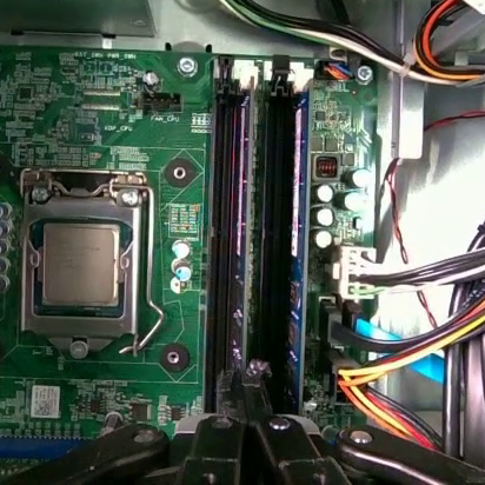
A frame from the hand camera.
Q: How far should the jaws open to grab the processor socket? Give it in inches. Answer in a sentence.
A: That'd be about 1.2in.
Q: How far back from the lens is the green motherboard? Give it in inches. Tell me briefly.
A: Depth: 7.5in.
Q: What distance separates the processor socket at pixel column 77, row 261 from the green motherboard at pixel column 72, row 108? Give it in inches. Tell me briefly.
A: Close to 2.4in.
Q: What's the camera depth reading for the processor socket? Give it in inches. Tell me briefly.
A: Looks like 7.2in.
